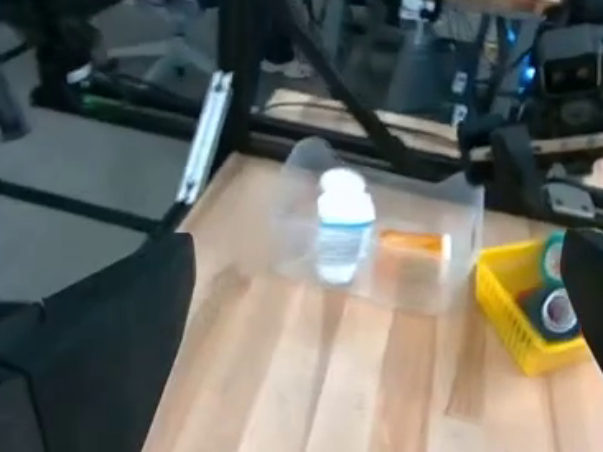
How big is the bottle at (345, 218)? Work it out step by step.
Physical span ~ 11.1 cm
Opposite edges: (345, 169), (345, 284)
Span in pixels = 284 - 169 = 115 px
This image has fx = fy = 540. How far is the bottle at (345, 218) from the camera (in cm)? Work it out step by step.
Distance = focal length * physical span / span in pixels = 540 * 11.1 / 115 = 52.1 cm
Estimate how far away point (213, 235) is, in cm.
54.7
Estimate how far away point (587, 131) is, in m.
0.425
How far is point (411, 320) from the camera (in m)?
0.488
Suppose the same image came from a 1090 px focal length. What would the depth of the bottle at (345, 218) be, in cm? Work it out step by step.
Distance = focal length * physical span / span in pixels = 1090 * 11.1 / 115 = 105.2 cm
